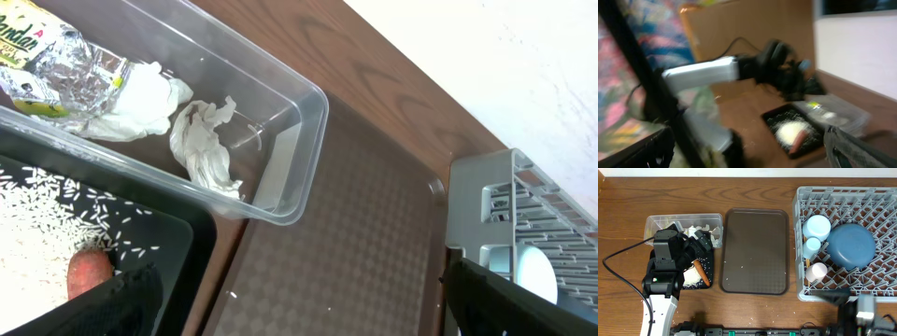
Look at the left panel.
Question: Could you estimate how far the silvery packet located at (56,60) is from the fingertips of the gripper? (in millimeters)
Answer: 259

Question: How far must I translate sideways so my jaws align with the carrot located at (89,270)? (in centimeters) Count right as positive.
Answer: -14.9

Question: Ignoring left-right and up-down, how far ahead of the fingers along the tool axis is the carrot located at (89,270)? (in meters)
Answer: 0.087

